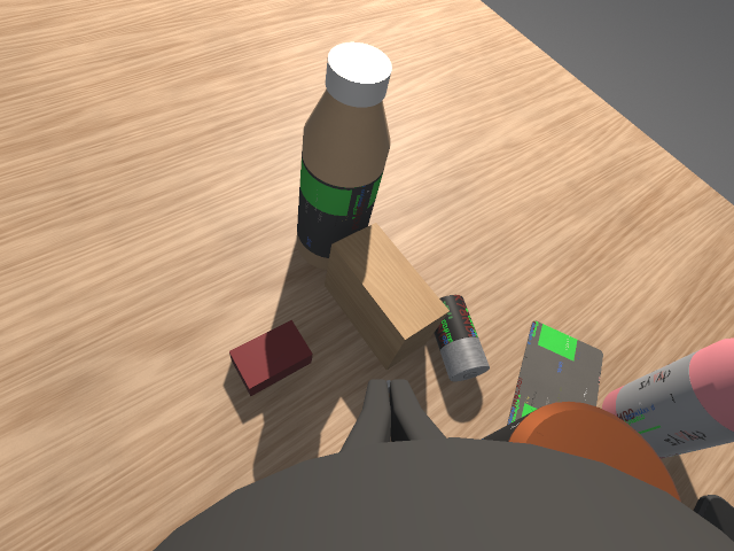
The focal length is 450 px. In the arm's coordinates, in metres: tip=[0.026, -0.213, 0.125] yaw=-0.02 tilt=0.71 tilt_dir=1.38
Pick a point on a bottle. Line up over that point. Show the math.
Bottle: at (343, 150)
Spot straight below the gripper: (340, 465)
Error right in the picture ≈ -0.017 m
Error up in the picture ≈ 0.132 m
Picture right, in the arm's axes = (cos(yaw), sin(yaw)) = (cos(-0.02), sin(-0.02)) = (1.000, -0.020)
Picture up, in the arm's axes = (-sin(yaw), cos(yaw)) = (0.020, 1.000)
Move = error right * picture right + error up * picture up = -0.017 * (1.000, -0.020) + 0.132 * (0.020, 1.000) = (-0.014, 0.132) m
Goal = tip + move = (0.026, -0.213) + (-0.014, 0.132) = (0.012, -0.081) m
Distance to move = sqrt((-0.014)^2 + 0.132^2) = 0.133 m
Lined up to begin with (within 0.02 m)? 0.133 >= 0.02, so no
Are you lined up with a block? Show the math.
Block: at (271, 357)
Spot straight below the gripper: (340, 465)
Error right in the picture ≈ -0.045 m
Error up in the picture ≈ 0.055 m
Picture right, in the arm's axes = (cos(yaw), sin(yaw)) = (cos(-0.02), sin(-0.02)) = (1.000, -0.020)
Picture up, in the arm's axes = (-sin(yaw), cos(yaw)) = (0.020, 1.000)
Move = error right * picture right + error up * picture up = -0.045 * (1.000, -0.020) + 0.055 * (0.020, 1.000) = (-0.044, 0.056) m
Goal = tip + move = (0.026, -0.213) + (-0.044, 0.056) = (-0.018, -0.157) m
Distance to move = sqrt((-0.044)^2 + 0.056^2) = 0.071 m
Lined up (within 0.02 m)? 0.071 >= 0.02, so no
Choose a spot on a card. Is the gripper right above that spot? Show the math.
Card: at (555, 372)
Spot straight below the gripper: (340, 465)
Error right in the picture ≈ 0.144 m
Error up in the picture ≈ 0.064 m
Picture right, in the arm's axes = (cos(yaw), sin(yaw)) = (cos(-0.02), sin(-0.02)) = (1.000, -0.020)
Picture up, in the arm's axes = (-sin(yaw), cos(yaw)) = (0.020, 1.000)
Move = error right * picture right + error up * picture up = 0.144 * (1.000, -0.020) + 0.064 * (0.020, 1.000) = (0.145, 0.061) m
Goal = tip + move = (0.026, -0.213) + (0.145, 0.061) = (0.171, -0.152) m
Distance to move = sqrt(0.145^2 + 0.061^2) = 0.157 m
Lined up (within 0.02 m)? 0.157 >= 0.02, so no
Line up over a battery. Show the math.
Battery: at (460, 342)
Spot straight below the gripper: (340, 465)
Error right in the picture ≈ 0.069 m
Error up in the picture ≈ 0.069 m
Picture right, in the arm's axes = (cos(yaw), sin(yaw)) = (cos(-0.02), sin(-0.02)) = (1.000, -0.020)
Picture up, in the arm's axes = (-sin(yaw), cos(yaw)) = (0.020, 1.000)
Move = error right * picture right + error up * picture up = 0.069 * (1.000, -0.020) + 0.069 * (0.020, 1.000) = (0.070, 0.068) m
Goal = tip + move = (0.026, -0.213) + (0.070, 0.068) = (0.096, -0.145) m
Distance to move = sqrt(0.070^2 + 0.068^2) = 0.098 m
Lined up to begin with (within 0.02 m)? 0.098 >= 0.02, so no
